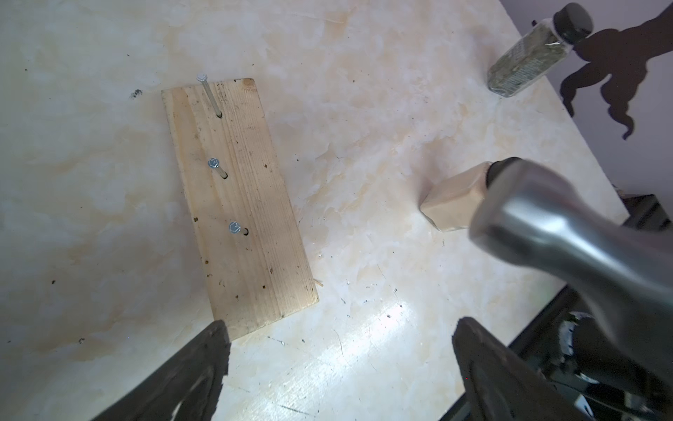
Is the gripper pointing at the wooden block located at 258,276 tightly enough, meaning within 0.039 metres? No
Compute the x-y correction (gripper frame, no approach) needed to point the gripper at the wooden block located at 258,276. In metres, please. 0.065 left, 0.047 down
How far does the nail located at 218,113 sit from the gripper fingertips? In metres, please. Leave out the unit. 0.197
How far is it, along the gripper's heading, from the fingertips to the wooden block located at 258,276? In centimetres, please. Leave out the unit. 8.0
